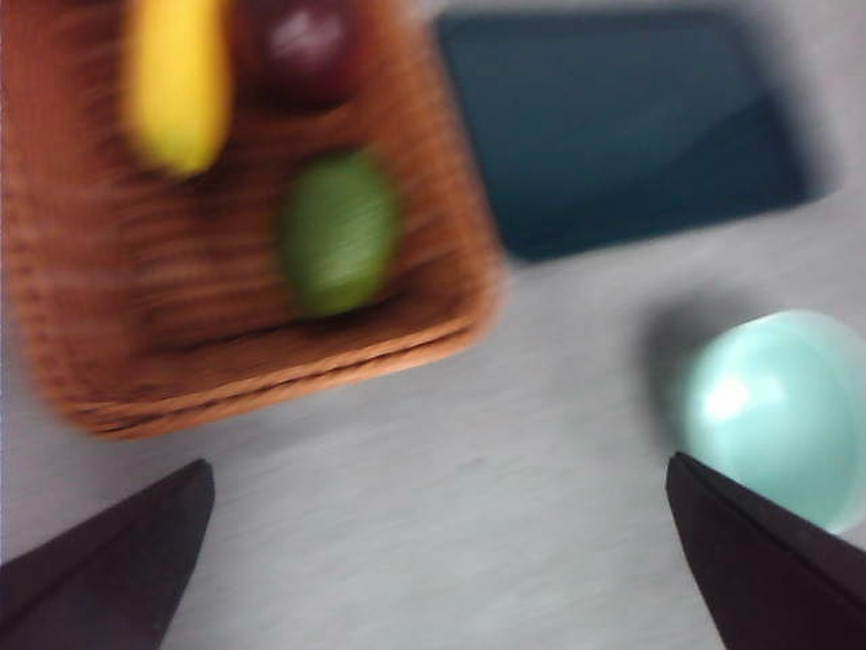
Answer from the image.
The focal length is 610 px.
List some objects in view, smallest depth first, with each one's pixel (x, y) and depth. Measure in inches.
green avocado: [338, 218]; 10.7 in
yellow banana: [177, 94]; 10.9 in
dark red fruit: [306, 54]; 11.0 in
brown wicker basket: [145, 304]; 11.5 in
mint green cup: [776, 404]; 14.9 in
dark blue tray: [586, 130]; 15.2 in

